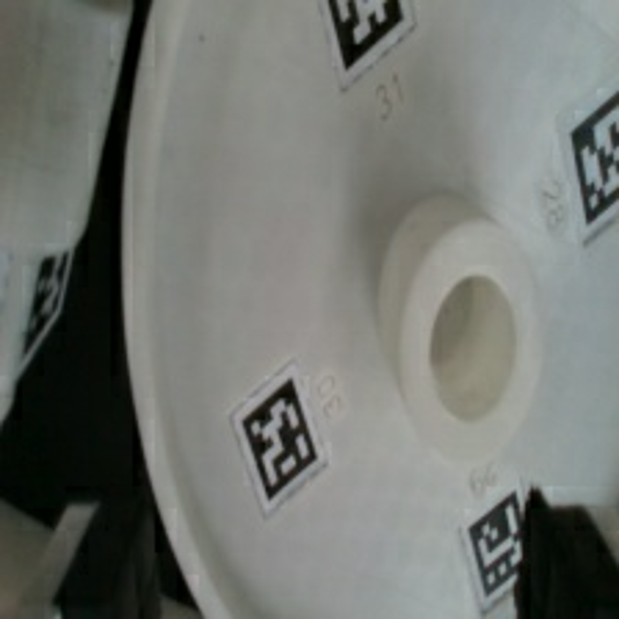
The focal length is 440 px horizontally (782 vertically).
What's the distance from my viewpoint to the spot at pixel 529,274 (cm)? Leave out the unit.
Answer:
12.6
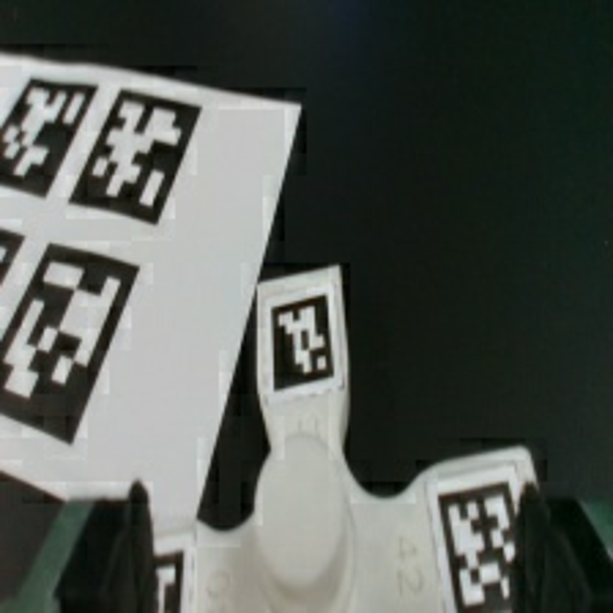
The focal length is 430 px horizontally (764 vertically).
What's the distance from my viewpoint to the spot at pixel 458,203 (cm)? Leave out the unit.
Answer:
17.9
